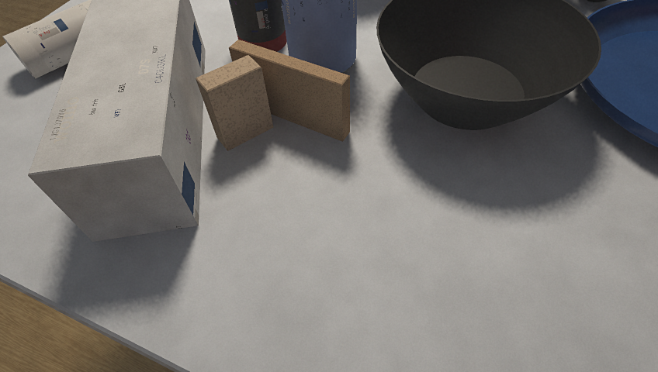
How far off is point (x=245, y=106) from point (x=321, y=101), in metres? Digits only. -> 0.059
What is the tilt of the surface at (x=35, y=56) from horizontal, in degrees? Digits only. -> 73
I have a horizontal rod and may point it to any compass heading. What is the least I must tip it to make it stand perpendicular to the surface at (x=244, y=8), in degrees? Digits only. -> 0
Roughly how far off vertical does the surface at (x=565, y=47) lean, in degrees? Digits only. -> 28
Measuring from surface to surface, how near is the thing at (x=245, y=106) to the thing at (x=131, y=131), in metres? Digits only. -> 0.013
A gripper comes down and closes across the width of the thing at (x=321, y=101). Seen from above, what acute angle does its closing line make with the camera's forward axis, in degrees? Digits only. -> 30
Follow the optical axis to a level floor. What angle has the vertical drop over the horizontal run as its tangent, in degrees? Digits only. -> 53
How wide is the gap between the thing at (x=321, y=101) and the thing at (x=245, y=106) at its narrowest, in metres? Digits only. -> 0.005
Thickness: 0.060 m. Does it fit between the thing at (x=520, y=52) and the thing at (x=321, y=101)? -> no
